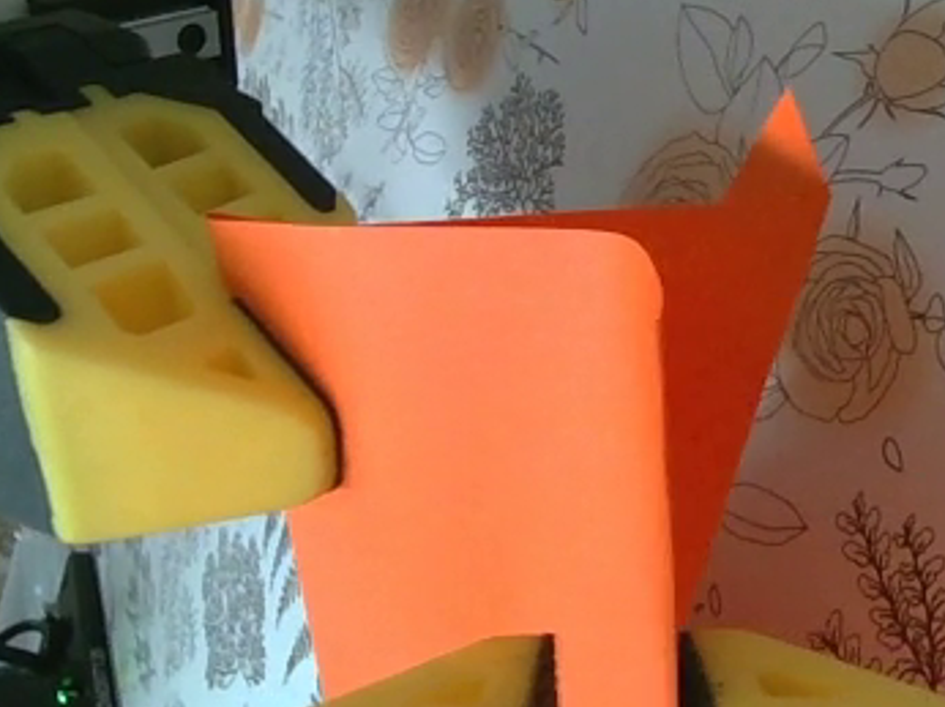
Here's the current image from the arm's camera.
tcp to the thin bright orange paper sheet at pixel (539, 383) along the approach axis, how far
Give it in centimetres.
Roughly 2.1 cm
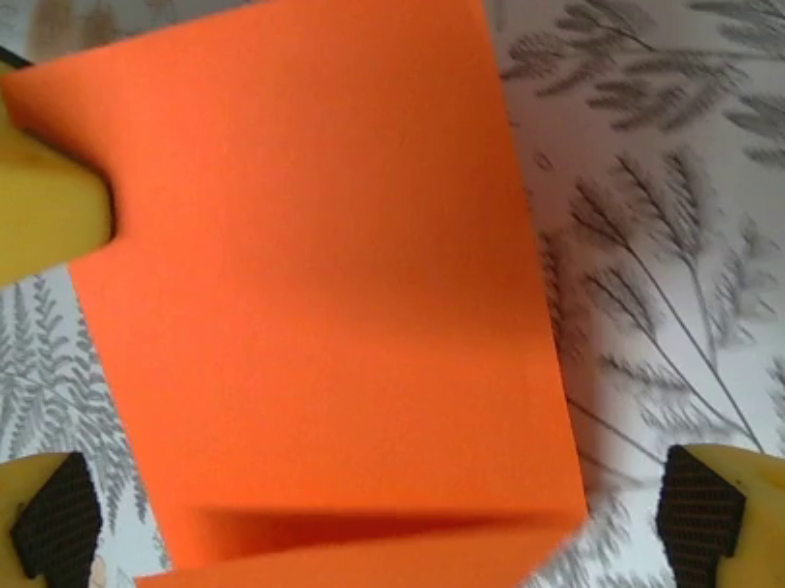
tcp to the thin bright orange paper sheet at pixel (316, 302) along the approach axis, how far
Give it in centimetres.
Roughly 5.0 cm
